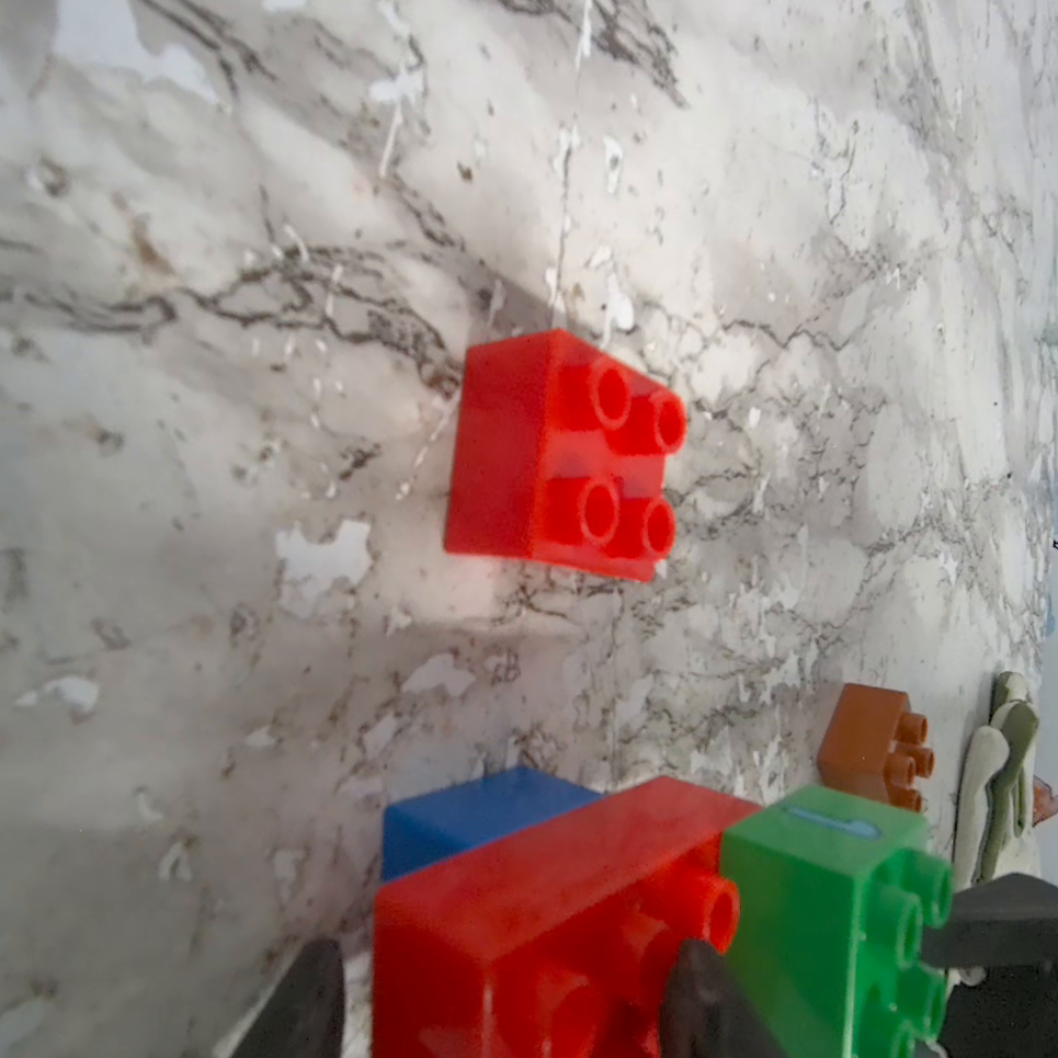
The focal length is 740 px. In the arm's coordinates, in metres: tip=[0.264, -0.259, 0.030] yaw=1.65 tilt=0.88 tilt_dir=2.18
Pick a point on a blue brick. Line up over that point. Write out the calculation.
Blue brick: pixel (433, 826)
Going straight down, the gripper lands at: (388, 909)
Gap right in the picture ~ -0.002 m
Gap up in the picture ~ 0.015 m
Picture right, in the arm's axes = (cos(yaw), sin(yaw)) = (cos(1.65), sin(1.65)) = (-0.079, 0.997)
Picture up, in the arm's axes = (-sin(yaw), cos(yaw)) = (-0.997, -0.079)
Move = gap right * picture right + gap up * picture up = -0.002 * (-0.079, 0.997) + 0.015 * (-0.997, -0.079) = (-0.015, -0.003) m
Goal = tip + move = (0.264, -0.259) + (-0.015, -0.003) = (0.249, -0.262) m
Length of the move = sqrt((-0.015)**2 + (-0.003)**2) = 0.015 m
Lined up already (within 0.02 m)? 0.015 < 0.02, so yes
